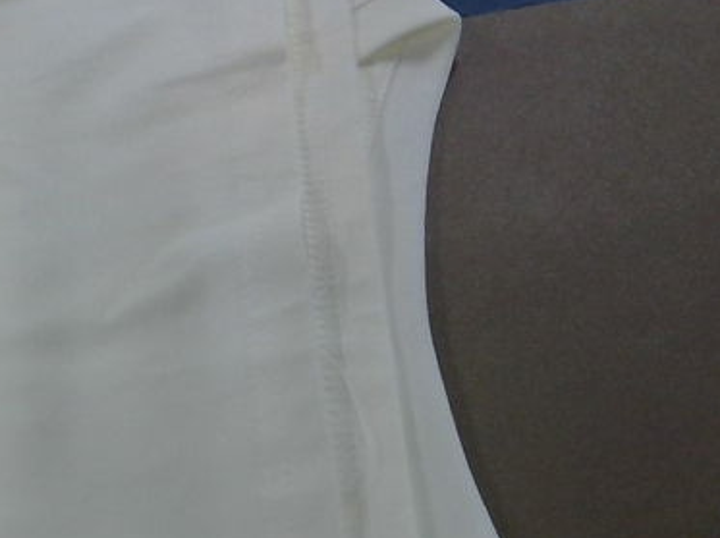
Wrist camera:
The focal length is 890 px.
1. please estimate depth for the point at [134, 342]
9.6 in.
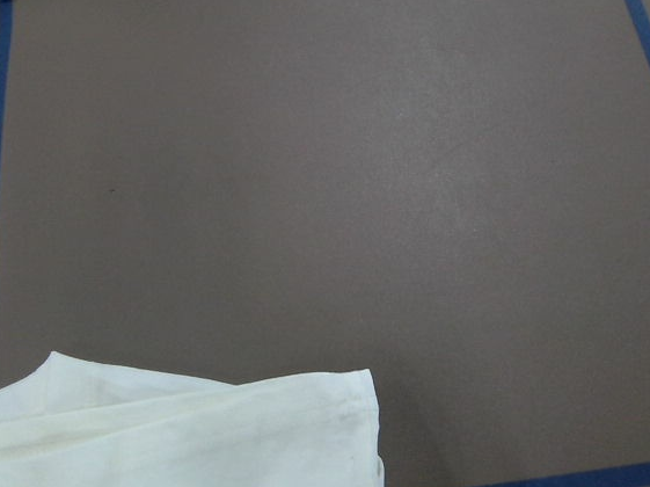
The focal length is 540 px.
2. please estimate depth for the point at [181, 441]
10.2 in.
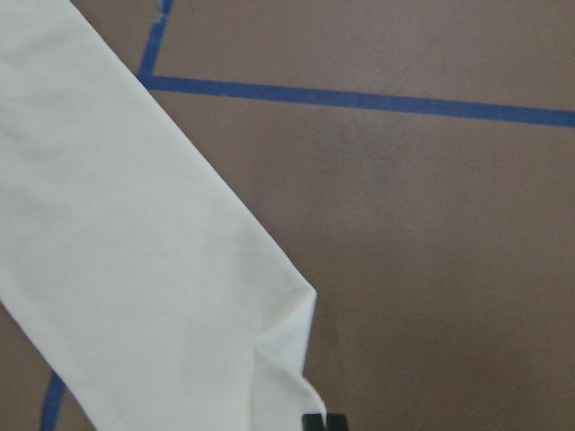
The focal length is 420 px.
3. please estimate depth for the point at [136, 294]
8.9 in.
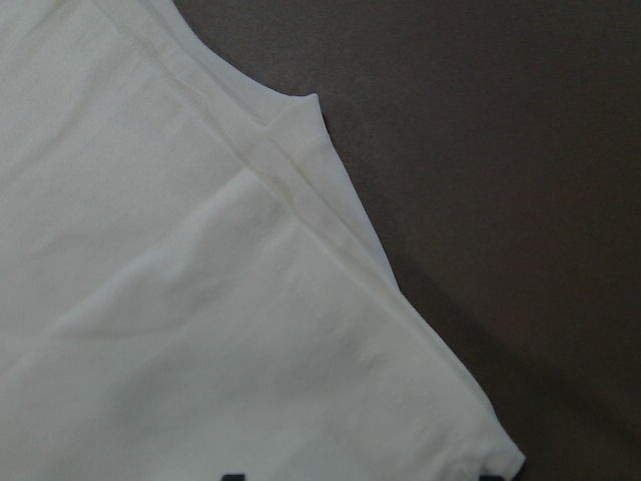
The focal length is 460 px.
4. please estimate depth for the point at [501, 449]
6.0 in.
